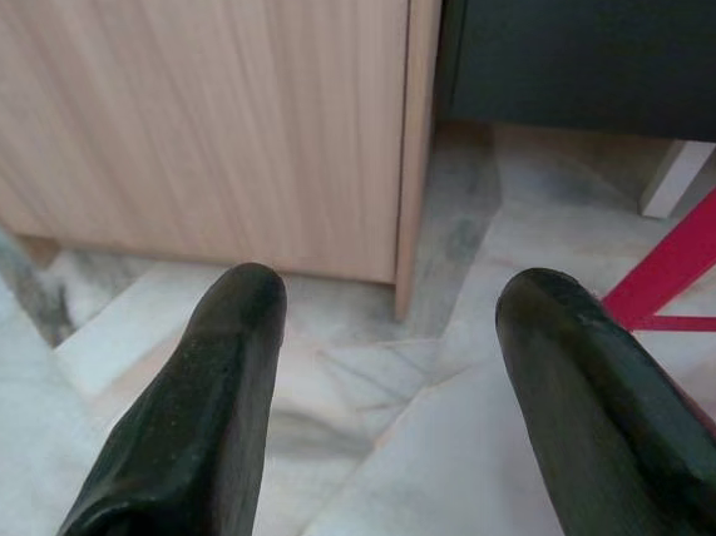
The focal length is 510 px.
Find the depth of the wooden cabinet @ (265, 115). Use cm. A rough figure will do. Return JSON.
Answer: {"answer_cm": 47}
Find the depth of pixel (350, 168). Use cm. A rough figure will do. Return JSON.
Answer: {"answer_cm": 50}
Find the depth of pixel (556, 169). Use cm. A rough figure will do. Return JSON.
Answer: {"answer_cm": 91}
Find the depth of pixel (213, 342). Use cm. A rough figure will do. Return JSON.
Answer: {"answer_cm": 7}
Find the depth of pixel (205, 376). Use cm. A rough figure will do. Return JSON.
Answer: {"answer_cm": 6}
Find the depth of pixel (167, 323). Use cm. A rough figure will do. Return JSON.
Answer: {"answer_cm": 73}
